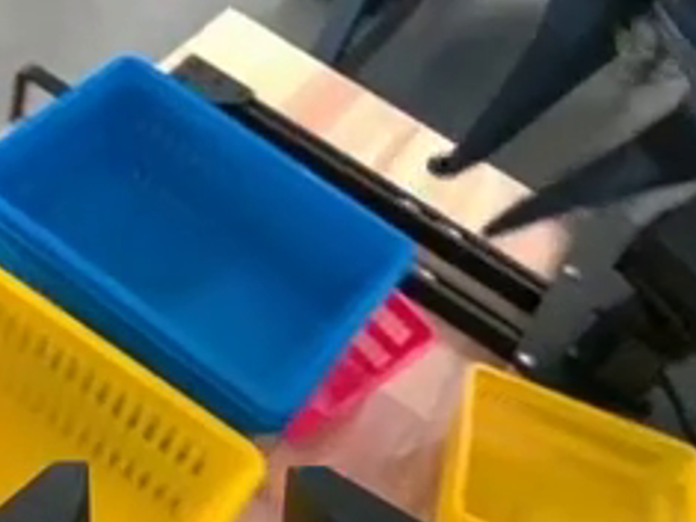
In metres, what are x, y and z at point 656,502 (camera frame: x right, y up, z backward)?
(0.184, -0.150, -0.637)

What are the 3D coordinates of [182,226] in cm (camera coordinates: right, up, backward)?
(-8.6, 1.8, -49.2)

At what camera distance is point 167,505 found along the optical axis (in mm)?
392

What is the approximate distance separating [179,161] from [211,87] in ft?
0.942

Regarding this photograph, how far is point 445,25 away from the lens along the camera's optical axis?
7.209ft

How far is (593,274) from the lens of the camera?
74.6 centimetres

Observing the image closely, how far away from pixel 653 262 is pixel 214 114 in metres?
0.280

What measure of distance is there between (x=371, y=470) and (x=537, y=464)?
0.352ft

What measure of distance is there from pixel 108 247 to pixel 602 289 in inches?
15.63

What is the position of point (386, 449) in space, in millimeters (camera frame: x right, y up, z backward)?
(22, -119, -622)

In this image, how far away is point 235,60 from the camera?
816mm

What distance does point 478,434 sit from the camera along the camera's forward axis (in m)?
0.633

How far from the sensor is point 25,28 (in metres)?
2.025

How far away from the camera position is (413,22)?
7.078ft

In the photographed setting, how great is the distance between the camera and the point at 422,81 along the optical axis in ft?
6.645

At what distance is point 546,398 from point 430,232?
0.174 m

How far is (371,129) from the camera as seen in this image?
821 mm

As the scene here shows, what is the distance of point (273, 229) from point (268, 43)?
405 millimetres
